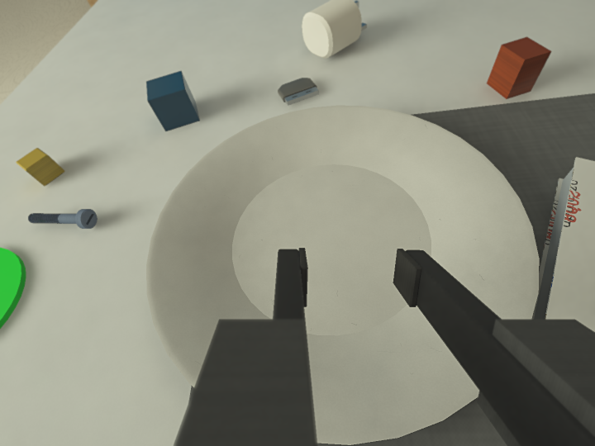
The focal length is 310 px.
Input: whether the block near (x=517, y=67) is farther from the viewer than the plug near (x=297, y=90)
(A) Yes
(B) No
Output: (B) No
Input: How far is it from the plate near (x=350, y=240) over to pixel (x=214, y=119)?
(A) 97 millimeters
(B) 187 millimeters
(C) 50 millimeters
(D) 26 millimeters
Output: (B) 187 millimeters
Input: Which of these two is further from the camera: the bolt near (x=82, y=218), pixel (x=484, y=73)?
(A) the bolt near (x=82, y=218)
(B) pixel (x=484, y=73)
Output: (B) pixel (x=484, y=73)
Input: Looking from the camera, how much further away is the cube near (x=172, y=101) than the plate near (x=350, y=240)?
(A) 79 millimeters
(B) 173 millimeters
Output: (A) 79 millimeters
Input: How far back from the lens is pixel (x=482, y=238)?
(A) 758 millimeters
(B) 286 millimeters
(C) 466 millimeters
(D) 176 millimeters
Output: (D) 176 millimeters
Input: So how far away from us is pixel (x=10, y=410) in this picture?
(A) 97 millimeters
(B) 172 millimeters
Output: (B) 172 millimeters
